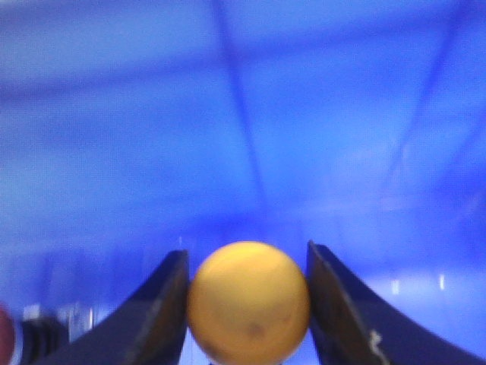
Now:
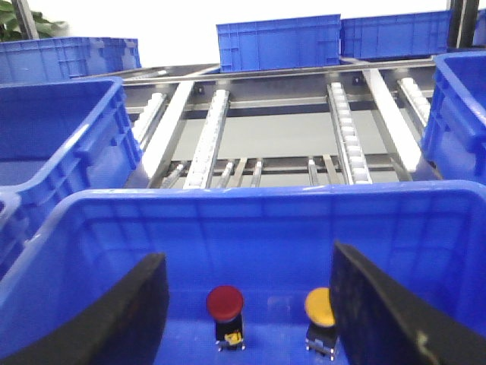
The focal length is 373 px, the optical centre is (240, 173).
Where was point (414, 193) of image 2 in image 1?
out of view
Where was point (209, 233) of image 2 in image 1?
out of view
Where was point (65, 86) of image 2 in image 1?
out of view
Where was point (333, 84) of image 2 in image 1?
out of view
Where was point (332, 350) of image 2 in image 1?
out of view
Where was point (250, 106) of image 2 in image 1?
out of view
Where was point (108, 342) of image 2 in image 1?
on the gripper
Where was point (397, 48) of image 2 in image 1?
out of view
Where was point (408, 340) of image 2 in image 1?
on the gripper
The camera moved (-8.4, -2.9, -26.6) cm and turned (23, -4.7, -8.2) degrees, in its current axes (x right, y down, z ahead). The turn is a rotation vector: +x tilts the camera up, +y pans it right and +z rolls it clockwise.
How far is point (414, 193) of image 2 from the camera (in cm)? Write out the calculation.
Match in image 1: out of view, so can't triangulate
Depth by eye ≈ 35.9 cm
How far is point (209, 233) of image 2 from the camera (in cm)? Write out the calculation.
Match in image 1: out of view, so can't triangulate
Depth by eye ≈ 41.3 cm
